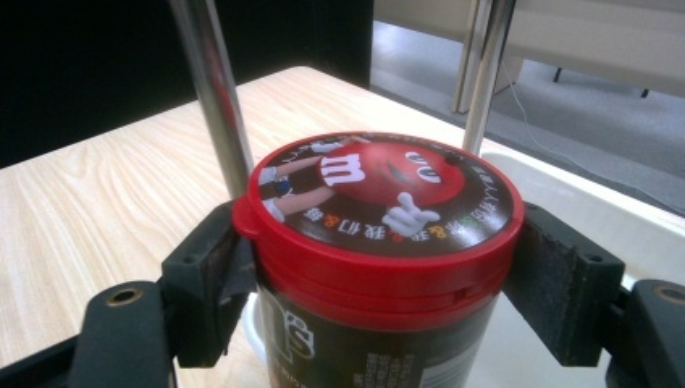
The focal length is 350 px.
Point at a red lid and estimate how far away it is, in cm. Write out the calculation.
Pixel: (380, 201)
Edges: (236, 206), (514, 237)
Span in the image = sqrt((514 - 236)**2 + (237 - 206)**2) = 280 px
Actual span ~ 6.1 cm
Depth = focal length * actual span / span in the image = 350 * 6.1 / 280 = 7.6 cm
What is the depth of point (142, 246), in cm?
29.2
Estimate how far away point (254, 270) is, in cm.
7.9
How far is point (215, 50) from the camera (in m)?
0.101
